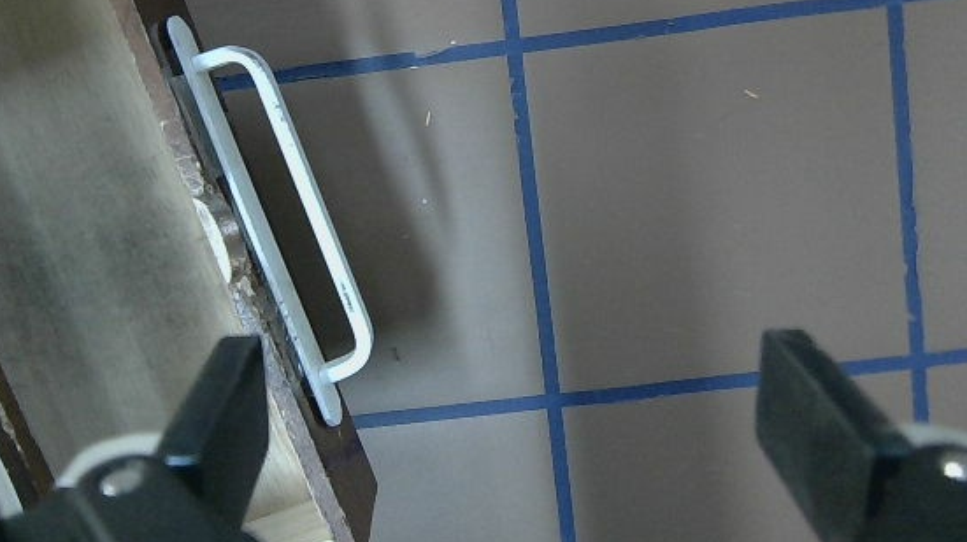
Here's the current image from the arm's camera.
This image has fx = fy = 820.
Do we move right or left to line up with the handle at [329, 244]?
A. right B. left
B. left

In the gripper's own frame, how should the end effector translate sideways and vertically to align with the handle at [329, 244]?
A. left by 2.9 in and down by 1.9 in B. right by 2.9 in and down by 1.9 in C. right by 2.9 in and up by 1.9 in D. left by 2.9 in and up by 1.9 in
A. left by 2.9 in and down by 1.9 in

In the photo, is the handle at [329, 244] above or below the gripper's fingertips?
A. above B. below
A. above

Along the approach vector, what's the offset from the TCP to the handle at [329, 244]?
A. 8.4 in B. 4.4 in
A. 8.4 in

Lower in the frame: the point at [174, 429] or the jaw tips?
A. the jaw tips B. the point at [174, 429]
B. the point at [174, 429]

